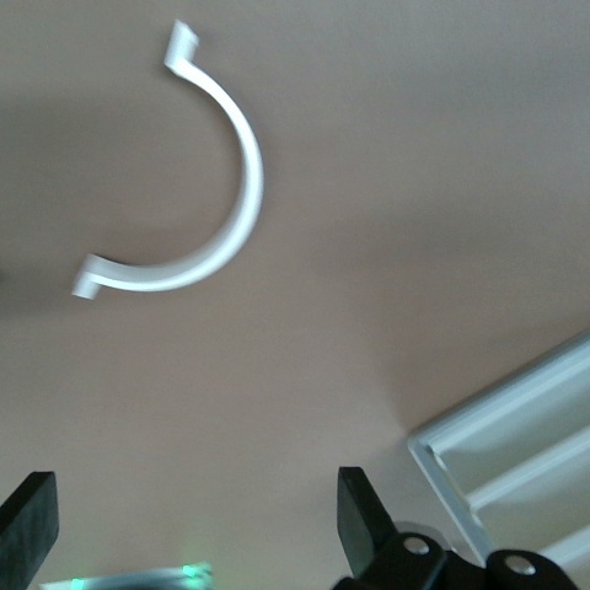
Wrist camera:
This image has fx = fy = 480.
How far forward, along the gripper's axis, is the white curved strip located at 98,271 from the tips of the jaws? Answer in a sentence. It's 19.2 cm.
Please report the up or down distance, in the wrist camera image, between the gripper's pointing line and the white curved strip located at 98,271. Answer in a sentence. Nudge it 6.7 cm up.
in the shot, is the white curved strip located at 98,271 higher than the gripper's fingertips Yes.
